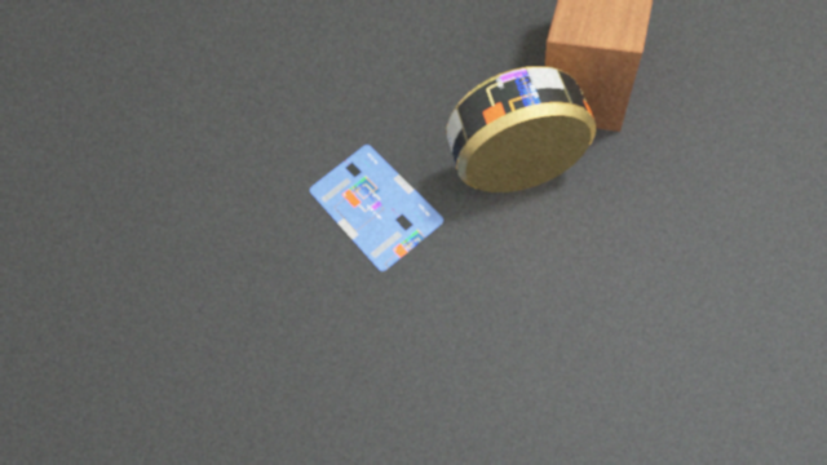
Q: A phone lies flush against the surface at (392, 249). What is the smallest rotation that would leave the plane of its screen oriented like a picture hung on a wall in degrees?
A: 90
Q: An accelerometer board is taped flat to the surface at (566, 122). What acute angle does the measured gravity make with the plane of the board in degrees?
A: 1
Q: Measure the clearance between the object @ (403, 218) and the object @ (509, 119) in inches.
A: 1.2
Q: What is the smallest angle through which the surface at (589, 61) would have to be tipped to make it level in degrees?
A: 90
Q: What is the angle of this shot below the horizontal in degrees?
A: 63
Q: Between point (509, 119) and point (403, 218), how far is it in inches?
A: 4.3
